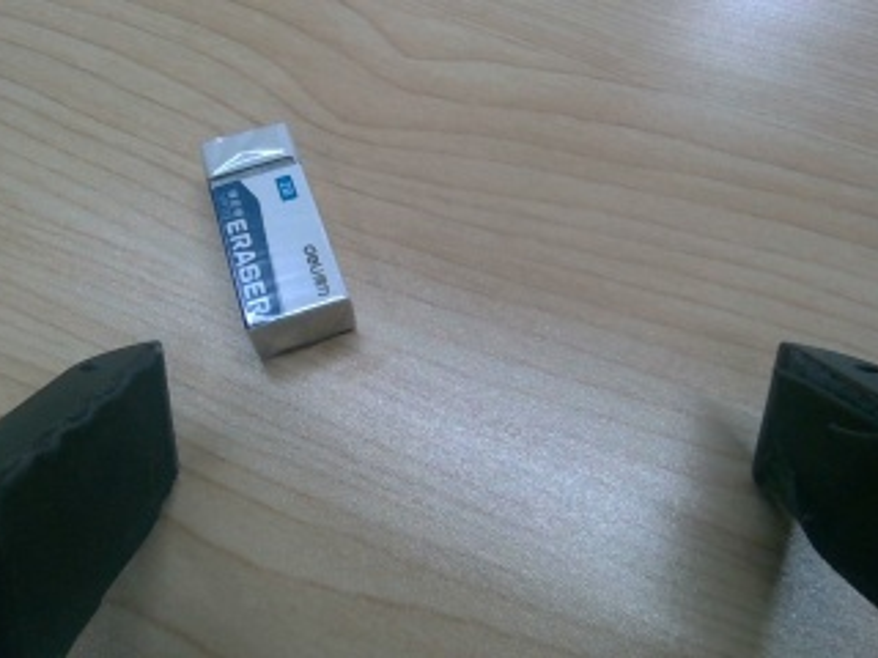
What's the z-distance of the eraser from the camera?
[A] 6 inches
[B] 3 inches
[C] 9 inches
[D] 4 inches
D
